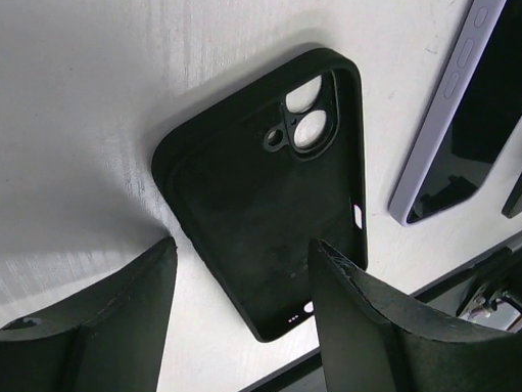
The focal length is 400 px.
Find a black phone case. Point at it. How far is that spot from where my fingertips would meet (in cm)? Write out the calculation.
Where the fingertips would meet: at (241, 247), depth: about 14.9 cm
Black phone case: at (248, 194), depth: about 14.6 cm
Forward = object depth - fingertip depth = 14.6 - 14.9 = -0.3 cm
Right of the fingertips: about 0.3 cm
Down from the fingertips: about -1.9 cm
Total distance = sqrt(forward^2 + right^2 + down^2) = sqrt((-0.3)^2 + 0.3^2 + (-1.9)^2) = 1.9 cm
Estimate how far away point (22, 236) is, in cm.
11.3
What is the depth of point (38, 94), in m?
0.092
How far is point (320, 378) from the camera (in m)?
0.346
